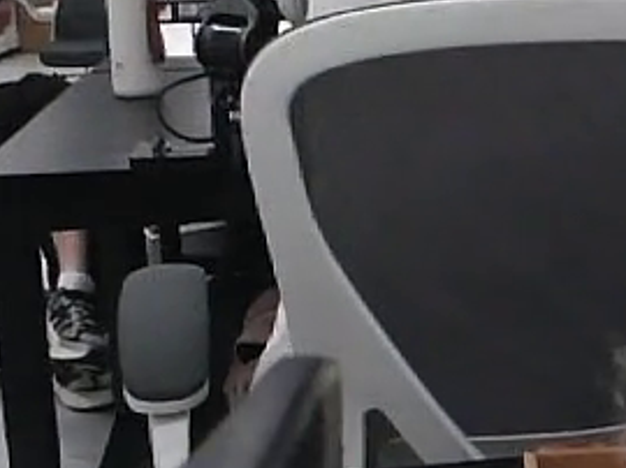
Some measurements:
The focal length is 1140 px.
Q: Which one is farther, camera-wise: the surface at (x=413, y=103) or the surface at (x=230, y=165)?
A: The surface at (x=230, y=165)
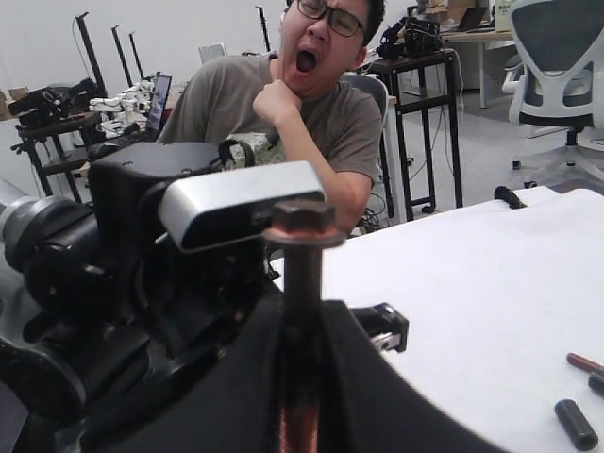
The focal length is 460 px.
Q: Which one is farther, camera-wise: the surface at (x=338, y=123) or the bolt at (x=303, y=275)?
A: The surface at (x=338, y=123)
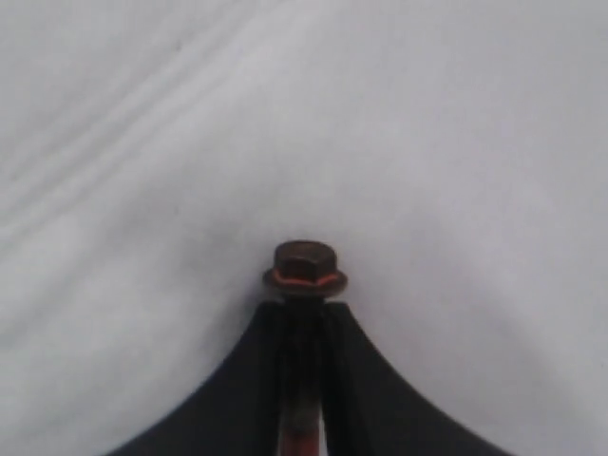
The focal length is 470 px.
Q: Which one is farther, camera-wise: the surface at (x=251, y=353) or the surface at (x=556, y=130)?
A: The surface at (x=556, y=130)
